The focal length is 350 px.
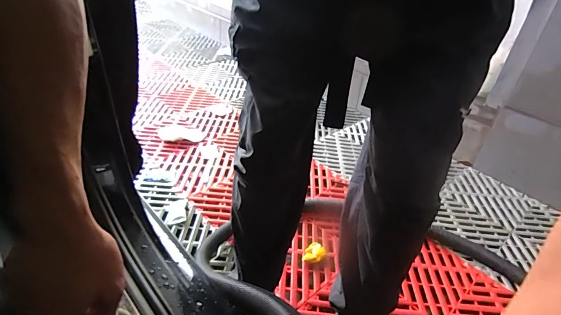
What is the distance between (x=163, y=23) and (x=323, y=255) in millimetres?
2175

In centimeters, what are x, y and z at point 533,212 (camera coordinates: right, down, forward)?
(90.2, 19.6, 123.3)

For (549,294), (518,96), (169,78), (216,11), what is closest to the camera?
(549,294)

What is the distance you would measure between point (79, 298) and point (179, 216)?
80.9 centimetres

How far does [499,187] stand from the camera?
1.33m

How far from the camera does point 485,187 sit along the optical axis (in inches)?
52.85

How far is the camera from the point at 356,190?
0.69 metres

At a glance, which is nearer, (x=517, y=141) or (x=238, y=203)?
(x=238, y=203)

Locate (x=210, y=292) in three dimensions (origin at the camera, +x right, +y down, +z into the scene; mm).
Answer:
(-113, 217, 555)

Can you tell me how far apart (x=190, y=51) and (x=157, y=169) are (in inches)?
54.32

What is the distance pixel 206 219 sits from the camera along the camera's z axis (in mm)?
1067

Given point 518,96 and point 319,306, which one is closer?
point 319,306

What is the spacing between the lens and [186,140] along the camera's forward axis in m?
1.41

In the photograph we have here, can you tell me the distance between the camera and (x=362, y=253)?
65.6 centimetres

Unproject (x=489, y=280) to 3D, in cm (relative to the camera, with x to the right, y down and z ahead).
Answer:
(58.0, 34.1, 96.1)

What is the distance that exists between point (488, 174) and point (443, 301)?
686mm

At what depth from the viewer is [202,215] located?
3.536 feet

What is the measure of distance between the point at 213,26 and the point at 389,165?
7.945 ft

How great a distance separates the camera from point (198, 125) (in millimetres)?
1524

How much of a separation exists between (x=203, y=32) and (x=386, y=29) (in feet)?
7.88

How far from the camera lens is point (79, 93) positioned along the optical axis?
28.5 cm

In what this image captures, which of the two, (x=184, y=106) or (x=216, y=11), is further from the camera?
(x=216, y=11)

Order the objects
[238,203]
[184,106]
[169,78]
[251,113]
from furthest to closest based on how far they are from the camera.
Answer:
1. [169,78]
2. [184,106]
3. [238,203]
4. [251,113]
